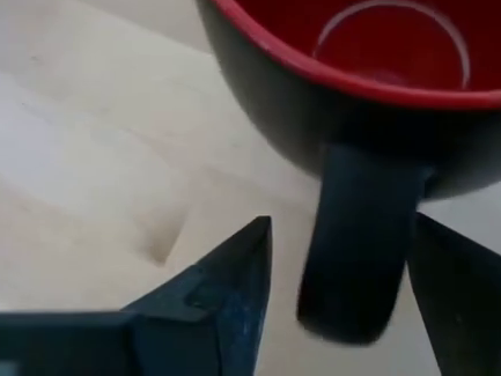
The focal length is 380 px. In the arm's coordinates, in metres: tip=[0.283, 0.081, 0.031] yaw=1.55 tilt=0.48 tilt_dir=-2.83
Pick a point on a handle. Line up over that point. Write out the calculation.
Handle: at (371, 184)
Spot straight below the gripper: (340, 232)
Error right in the picture ≈ 0.009 m
Error up in the picture ≈ 0.012 m
Picture right, in the arm's axes = (cos(yaw), sin(yaw)) = (cos(1.55), sin(1.55)) = (0.021, 1.000)
Picture up, in the arm's axes = (-sin(yaw), cos(yaw)) = (-1.000, 0.021)
Move = error right × picture right + error up × picture up = 0.009 × (0.021, 1.000) + 0.012 × (-1.000, 0.021) = (-0.012, 0.009) m
New position = tip + move = (0.283, 0.081) + (-0.012, 0.009) = (0.271, 0.090) m
Length of the move = √((-0.012)² + 0.009²) = 0.015 m
Lined up already (within 0.02 m)? 0.015 < 0.02, so yes
